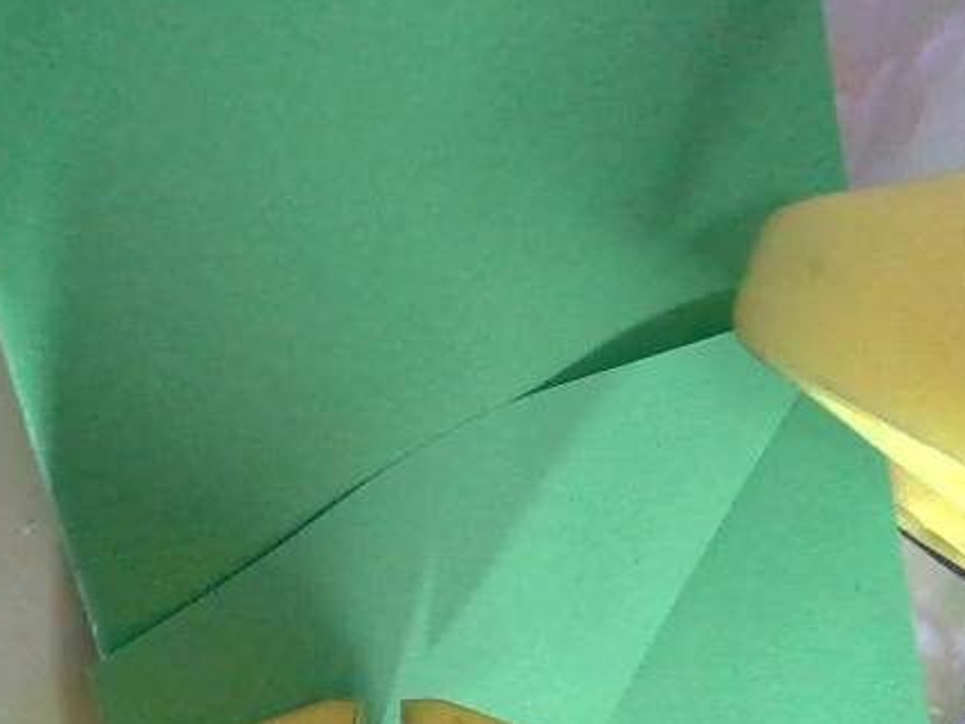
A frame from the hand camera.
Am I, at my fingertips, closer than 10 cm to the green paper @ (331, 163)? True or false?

true

